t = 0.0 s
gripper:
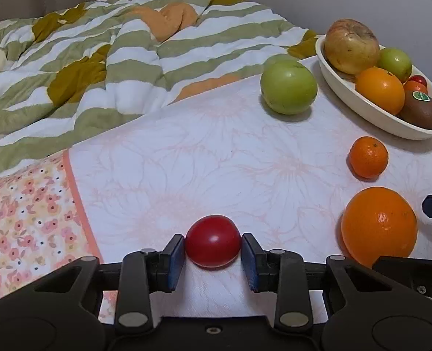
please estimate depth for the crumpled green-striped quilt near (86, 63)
about 54.6 centimetres

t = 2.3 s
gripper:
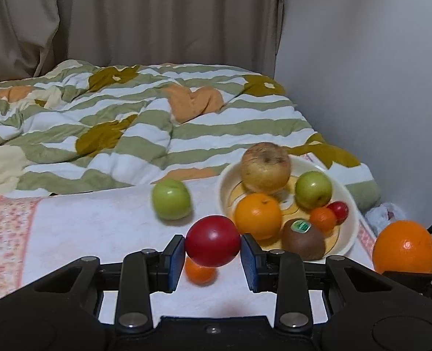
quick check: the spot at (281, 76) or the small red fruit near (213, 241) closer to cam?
the small red fruit near (213, 241)

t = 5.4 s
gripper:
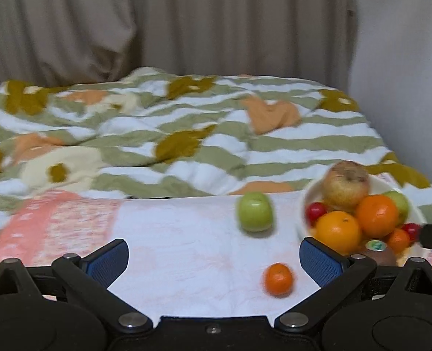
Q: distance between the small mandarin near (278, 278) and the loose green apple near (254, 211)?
about 9.2 centimetres

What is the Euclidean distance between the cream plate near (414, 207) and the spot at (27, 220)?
about 59.9 centimetres

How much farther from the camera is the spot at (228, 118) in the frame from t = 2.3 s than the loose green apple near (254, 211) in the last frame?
57.0 centimetres

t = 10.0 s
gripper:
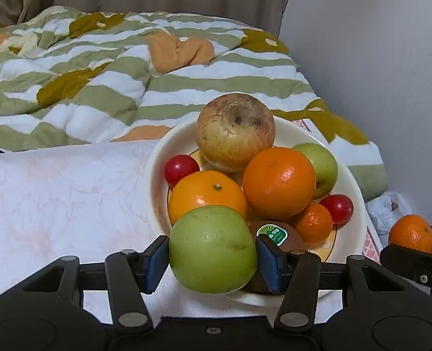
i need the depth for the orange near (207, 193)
about 19.0 centimetres

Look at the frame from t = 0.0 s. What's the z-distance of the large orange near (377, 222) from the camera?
about 14.6 centimetres

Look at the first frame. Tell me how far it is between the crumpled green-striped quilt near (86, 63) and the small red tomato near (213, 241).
about 57.7 centimetres

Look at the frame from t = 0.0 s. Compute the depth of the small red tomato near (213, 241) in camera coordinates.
about 15.1 centimetres

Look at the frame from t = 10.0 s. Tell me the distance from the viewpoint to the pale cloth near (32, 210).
about 20.8 centimetres

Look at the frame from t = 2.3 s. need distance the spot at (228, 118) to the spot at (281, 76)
about 60.2 centimetres

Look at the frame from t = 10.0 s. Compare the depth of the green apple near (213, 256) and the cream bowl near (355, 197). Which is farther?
the cream bowl

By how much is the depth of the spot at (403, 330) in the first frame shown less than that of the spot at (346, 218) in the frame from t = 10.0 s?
18.2 centimetres

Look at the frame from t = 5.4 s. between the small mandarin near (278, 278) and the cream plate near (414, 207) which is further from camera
the cream plate

